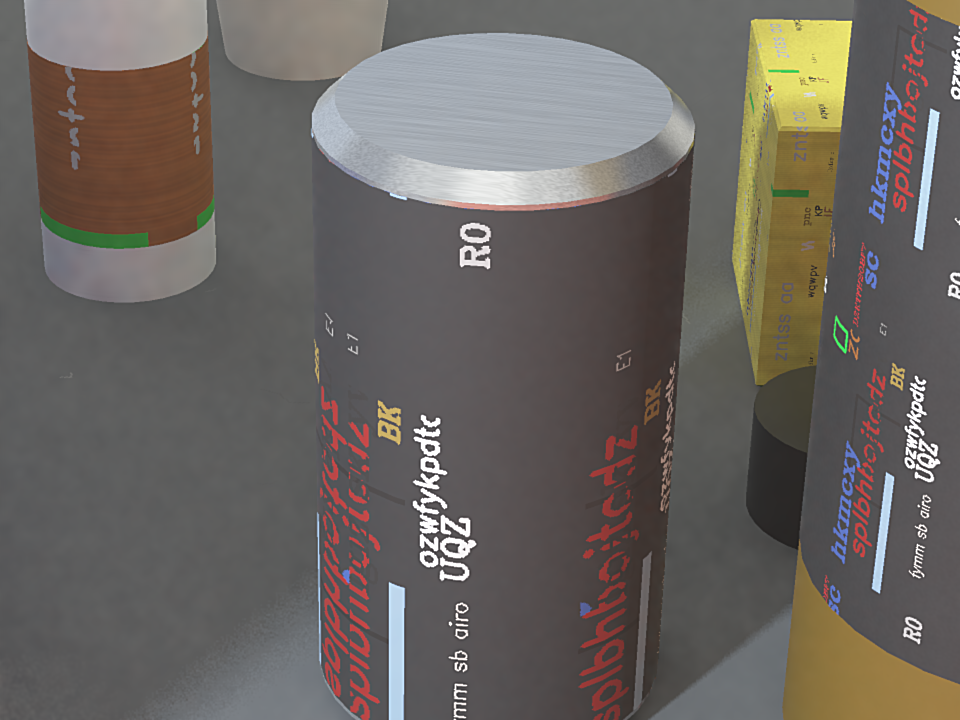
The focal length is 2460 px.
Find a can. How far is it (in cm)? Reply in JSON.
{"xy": [496, 376], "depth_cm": 41.2}
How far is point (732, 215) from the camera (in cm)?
65.8
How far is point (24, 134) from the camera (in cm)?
69.3
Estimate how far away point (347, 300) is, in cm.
41.9
